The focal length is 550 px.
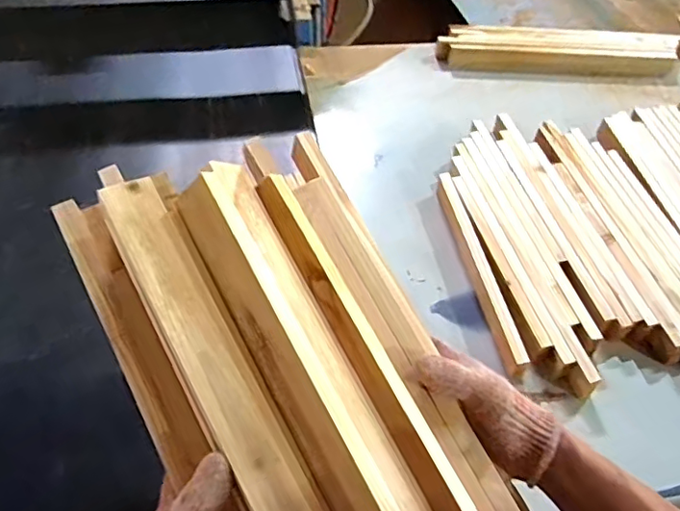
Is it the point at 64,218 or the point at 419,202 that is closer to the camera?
the point at 64,218

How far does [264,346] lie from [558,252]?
47.3 centimetres

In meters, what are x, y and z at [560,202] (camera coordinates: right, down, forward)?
(0.325, -0.078, 0.780)

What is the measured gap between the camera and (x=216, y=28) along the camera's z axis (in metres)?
1.212

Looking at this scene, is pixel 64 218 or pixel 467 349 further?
pixel 467 349

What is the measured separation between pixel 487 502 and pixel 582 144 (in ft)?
2.115

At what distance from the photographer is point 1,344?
2.283ft

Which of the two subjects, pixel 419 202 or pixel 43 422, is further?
pixel 419 202

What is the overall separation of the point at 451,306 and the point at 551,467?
292 millimetres

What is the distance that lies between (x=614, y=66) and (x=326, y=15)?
0.625 metres

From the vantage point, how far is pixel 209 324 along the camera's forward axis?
415mm

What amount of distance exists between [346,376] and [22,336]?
18.69 inches

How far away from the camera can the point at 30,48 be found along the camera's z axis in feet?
3.686

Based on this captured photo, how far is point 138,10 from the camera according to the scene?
47.11 inches

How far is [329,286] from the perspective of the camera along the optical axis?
443mm

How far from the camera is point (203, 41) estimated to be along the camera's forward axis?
47.41 inches

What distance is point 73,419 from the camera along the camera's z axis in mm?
673

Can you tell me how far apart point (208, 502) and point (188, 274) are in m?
0.159

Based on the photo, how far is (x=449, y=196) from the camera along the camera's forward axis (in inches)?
30.79

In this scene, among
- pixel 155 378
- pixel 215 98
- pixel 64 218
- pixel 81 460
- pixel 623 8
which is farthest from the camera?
pixel 623 8

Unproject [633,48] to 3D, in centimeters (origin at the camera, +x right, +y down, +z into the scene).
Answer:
(57.6, -40.6, 102.0)

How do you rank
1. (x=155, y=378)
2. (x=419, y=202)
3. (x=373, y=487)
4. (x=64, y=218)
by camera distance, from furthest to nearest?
(x=419, y=202) > (x=64, y=218) > (x=155, y=378) > (x=373, y=487)

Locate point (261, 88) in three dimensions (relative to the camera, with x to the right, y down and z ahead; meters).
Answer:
(-0.137, -0.301, 1.007)
